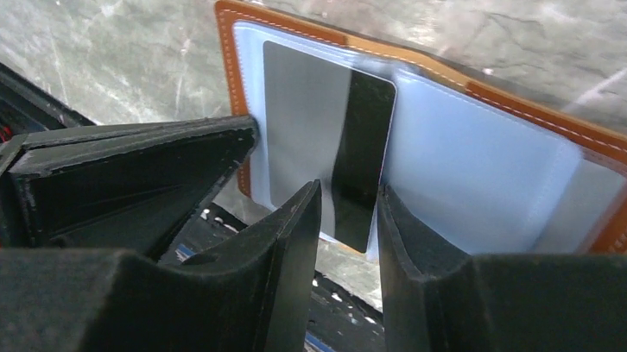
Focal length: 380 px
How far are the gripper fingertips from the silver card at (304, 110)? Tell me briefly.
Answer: I'd put it at 3.6 cm.
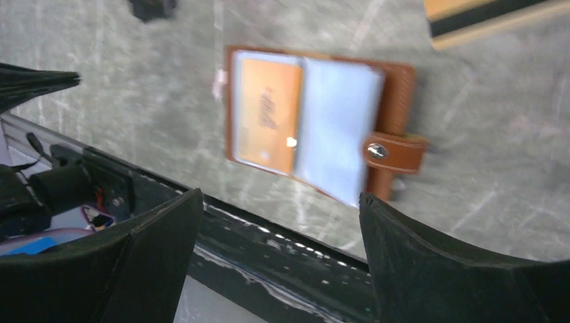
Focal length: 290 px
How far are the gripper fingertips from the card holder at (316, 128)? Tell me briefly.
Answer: I'd put it at 8.0 cm.
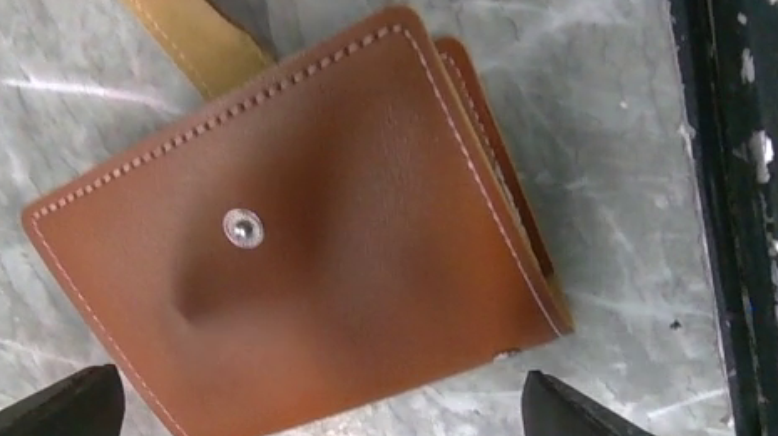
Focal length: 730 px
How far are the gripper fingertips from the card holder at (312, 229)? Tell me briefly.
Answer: I'd put it at 3.2 cm.
